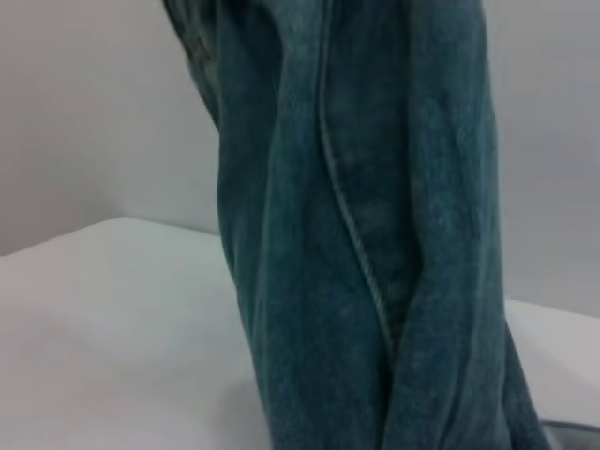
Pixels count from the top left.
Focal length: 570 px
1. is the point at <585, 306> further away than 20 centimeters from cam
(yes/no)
Yes.
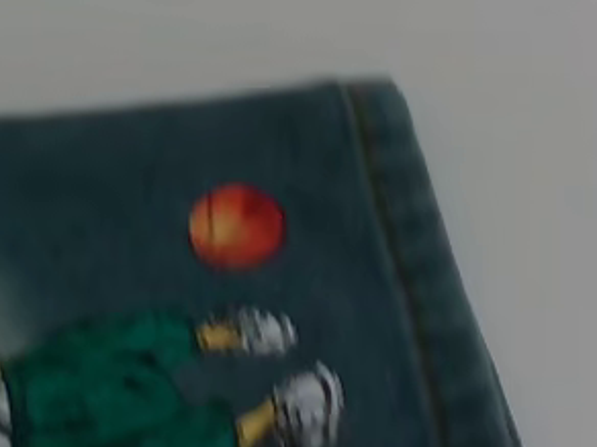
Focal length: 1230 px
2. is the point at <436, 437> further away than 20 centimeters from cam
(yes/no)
Yes.
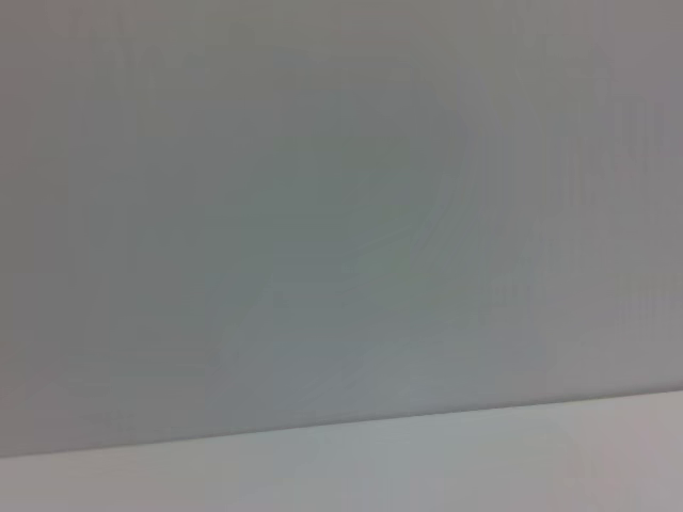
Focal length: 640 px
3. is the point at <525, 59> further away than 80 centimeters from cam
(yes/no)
No.
